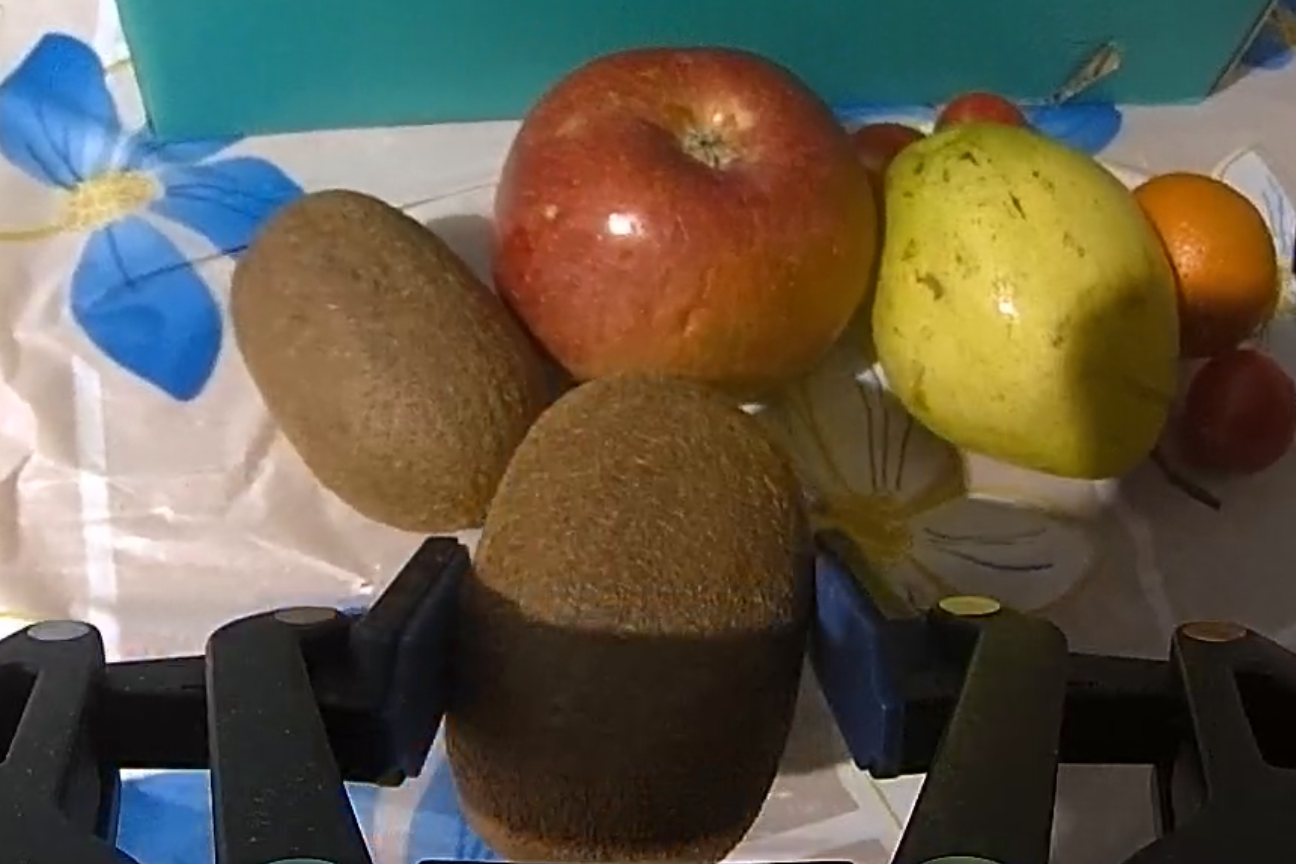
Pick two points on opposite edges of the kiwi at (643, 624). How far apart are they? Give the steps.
Actual size ≈ 4.0 cm
Opposite edges: (463, 603), (804, 644)
Size in pixels = √((804 - 463)² + (644 - 603)²) = 343 px
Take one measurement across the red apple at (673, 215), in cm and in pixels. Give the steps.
Actual size ≈ 6.5 cm
Opposite edges: (497, 199), (875, 234)
Size in pixels = √((875 - 497)² + (234 - 199)²) = 380 px
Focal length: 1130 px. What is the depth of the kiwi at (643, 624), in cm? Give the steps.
Depth = focal length × actual size / size in pixels = 1130 × 4.0 / 343 = 13.2 cm
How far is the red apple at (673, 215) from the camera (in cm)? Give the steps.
Depth = focal length × actual size / size in pixels = 1130 × 6.5 / 380 = 19.3 cm
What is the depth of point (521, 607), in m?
0.123
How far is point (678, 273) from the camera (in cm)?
17.8
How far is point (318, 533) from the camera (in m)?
0.194
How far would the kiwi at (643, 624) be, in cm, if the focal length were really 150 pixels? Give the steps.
Depth = focal length × actual size / size in pixels = 150 × 4.0 / 343 = 1.7 cm
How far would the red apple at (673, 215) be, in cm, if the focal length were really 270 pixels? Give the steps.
Depth = focal length × actual size / size in pixels = 270 × 6.5 / 380 = 4.6 cm
